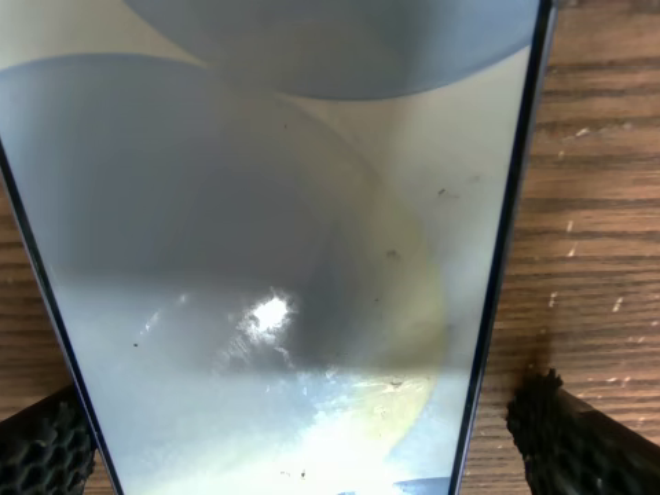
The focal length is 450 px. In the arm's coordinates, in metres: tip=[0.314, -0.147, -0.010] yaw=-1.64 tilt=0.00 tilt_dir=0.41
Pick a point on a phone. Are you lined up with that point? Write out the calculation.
Phone: pixel (259, 150)
Spot straight below the gripper: (291, 406)
Error right in the image ~ -0.005 m
Error up in the image ~ 0.056 m
Image right, in the arm's axes = (cos(yaw), sin(yaw)) = (cos(-1.64), sin(-1.64)) = (-0.069, -0.998)
Image up, in the arm's axes = (-sin(yaw), cos(yaw)) = (0.998, -0.069)
Move = error right * image right + error up * image up = -0.005 * (-0.069, -0.998) + 0.056 * (0.998, -0.069) = (0.056, 0.001) m
Goal = tip + move = (0.314, -0.147) + (0.056, 0.001) = (0.370, -0.146) m
Length of the move = sqrt(0.056**2 + 0.001**2) = 0.056 m
Lined up (within 0.02 m)? 0.056 >= 0.02, so no
